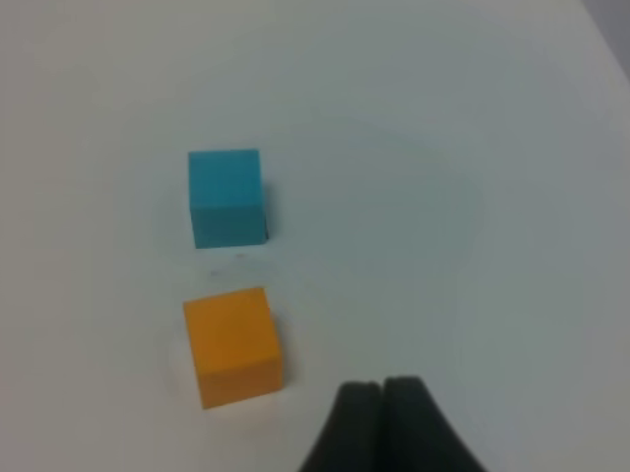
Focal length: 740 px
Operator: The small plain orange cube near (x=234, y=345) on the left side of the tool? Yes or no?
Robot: Yes
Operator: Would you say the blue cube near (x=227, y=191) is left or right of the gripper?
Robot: Left
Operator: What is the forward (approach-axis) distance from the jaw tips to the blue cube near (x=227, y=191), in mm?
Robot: 293 mm
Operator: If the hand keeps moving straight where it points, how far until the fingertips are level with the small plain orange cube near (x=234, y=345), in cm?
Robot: 20.8 cm
